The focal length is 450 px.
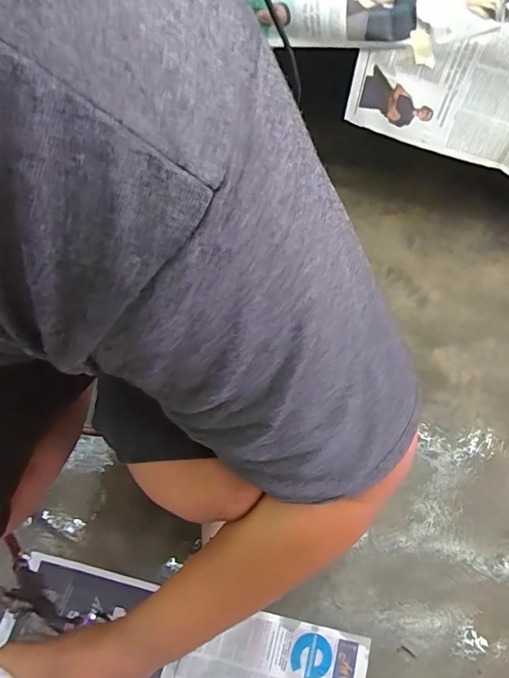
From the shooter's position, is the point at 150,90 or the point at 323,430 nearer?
the point at 150,90

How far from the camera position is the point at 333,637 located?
59.4 centimetres

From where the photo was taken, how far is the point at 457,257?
91.1 centimetres

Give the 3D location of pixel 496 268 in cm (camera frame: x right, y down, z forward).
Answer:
(49.4, -13.8, 88.5)

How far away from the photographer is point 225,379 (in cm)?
15.4

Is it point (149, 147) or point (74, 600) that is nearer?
point (149, 147)

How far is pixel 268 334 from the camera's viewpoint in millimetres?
151

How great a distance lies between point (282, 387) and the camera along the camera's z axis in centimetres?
16.9

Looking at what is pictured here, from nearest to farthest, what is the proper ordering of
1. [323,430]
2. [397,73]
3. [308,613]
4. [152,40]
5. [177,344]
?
1. [152,40]
2. [177,344]
3. [323,430]
4. [308,613]
5. [397,73]

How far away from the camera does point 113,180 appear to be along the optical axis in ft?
0.362

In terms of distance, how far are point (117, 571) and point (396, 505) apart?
17.47 inches

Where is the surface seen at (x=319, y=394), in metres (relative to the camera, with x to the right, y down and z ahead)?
(0.028, 0.024, 0.185)

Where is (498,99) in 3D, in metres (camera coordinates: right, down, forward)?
(0.380, -0.359, 0.708)

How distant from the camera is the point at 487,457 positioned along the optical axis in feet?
2.262

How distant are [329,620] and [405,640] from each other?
0.115 meters

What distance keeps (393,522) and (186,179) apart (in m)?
0.662

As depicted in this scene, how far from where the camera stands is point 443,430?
0.726 m

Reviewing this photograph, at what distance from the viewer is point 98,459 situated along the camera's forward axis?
2.517ft

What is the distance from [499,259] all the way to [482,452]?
418 mm

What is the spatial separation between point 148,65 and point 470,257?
3.050 ft

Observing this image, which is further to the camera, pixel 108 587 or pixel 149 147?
pixel 108 587

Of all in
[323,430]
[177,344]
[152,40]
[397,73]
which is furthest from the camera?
[397,73]

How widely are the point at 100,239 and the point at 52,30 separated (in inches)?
1.50
